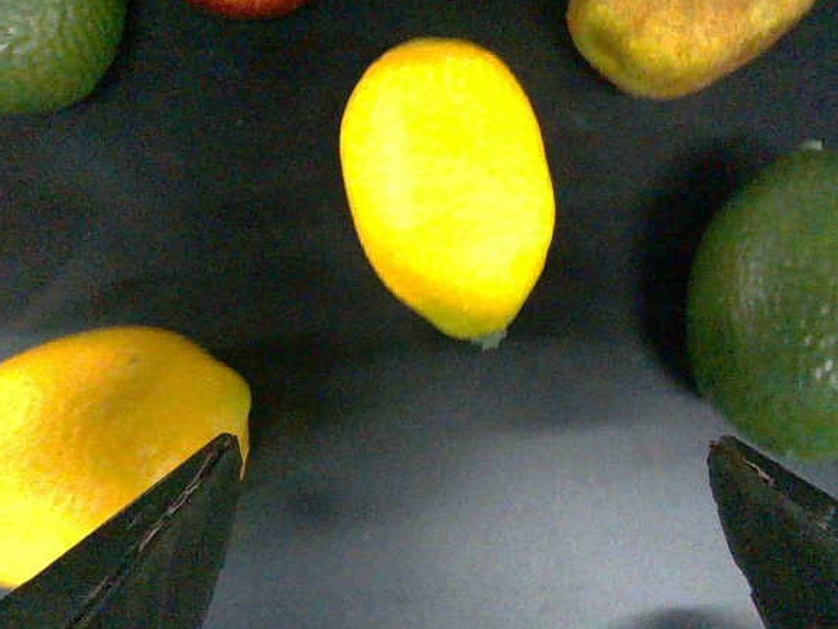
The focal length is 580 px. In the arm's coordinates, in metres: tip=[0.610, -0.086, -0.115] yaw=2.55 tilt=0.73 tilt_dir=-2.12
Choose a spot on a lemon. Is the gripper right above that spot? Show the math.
Lemon: at (448, 185)
Where the gripper would land: (454, 452)
Error right in the picture ≈ -0.004 m
Error up in the picture ≈ 0.060 m
Picture right, in the arm's axes = (cos(yaw), sin(yaw)) = (cos(2.55), sin(2.55)) = (-0.830, 0.558)
Picture up, in the arm's axes = (-sin(yaw), cos(yaw)) = (-0.558, -0.830)
Move = error right × picture right + error up × picture up = -0.004 × (-0.830, 0.558) + 0.060 × (-0.558, -0.830) = (-0.030, -0.052) m
New position = tip + move = (0.610, -0.086) + (-0.030, -0.052) = (0.580, -0.138) m
Distance to move = √((-0.030)² + (-0.052)²) = 0.060 m
Lined up (within 0.02 m)? 0.060 ≥ 0.02, so no
